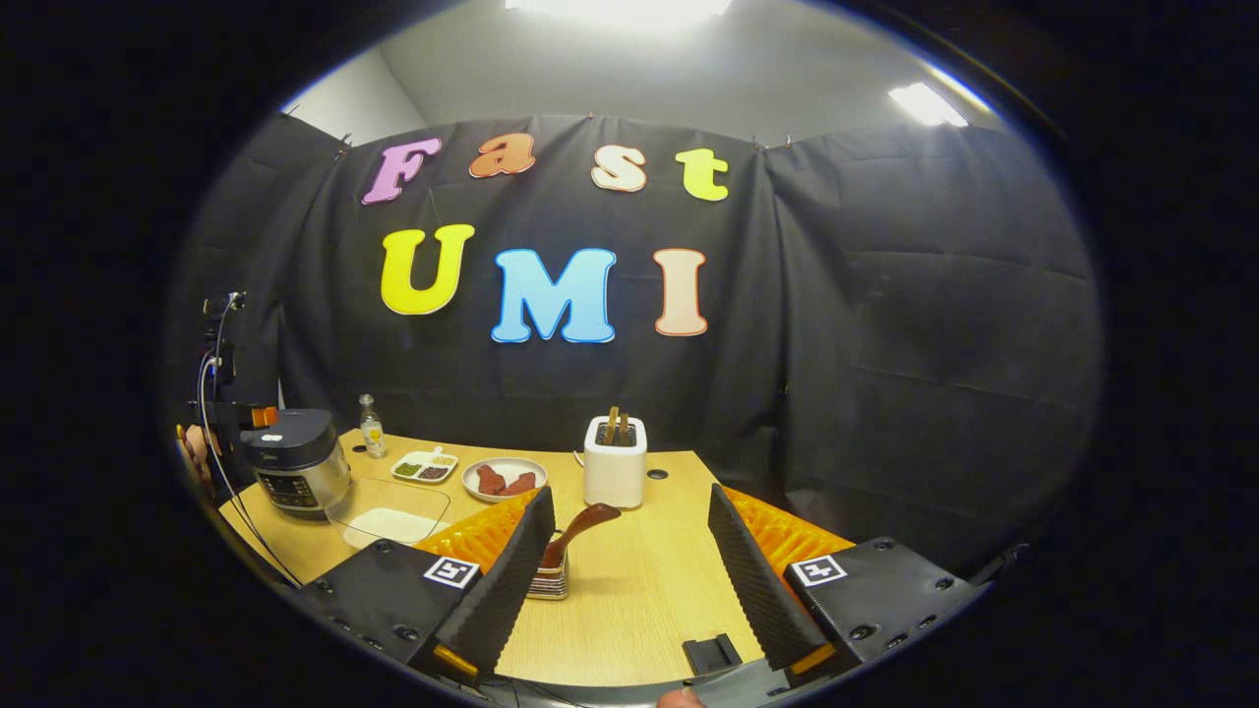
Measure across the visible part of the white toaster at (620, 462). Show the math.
True size ≈ 12.1 cm
Edge pixels: (584, 461), (645, 463)
Size in pixels = √((645 - 584)² + (463 - 461)²) = 61 px
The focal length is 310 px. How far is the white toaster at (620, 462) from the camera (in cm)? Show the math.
Depth = focal length · true size / size in pixels = 310 · 12.1 / 61 = 61.5 cm
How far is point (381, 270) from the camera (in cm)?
73.4
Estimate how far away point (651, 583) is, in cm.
35.7
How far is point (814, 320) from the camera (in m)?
0.890
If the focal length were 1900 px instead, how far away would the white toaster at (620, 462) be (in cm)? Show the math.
Depth = focal length · true size / size in pixels = 1900 · 12.1 / 61 = 376.9 cm
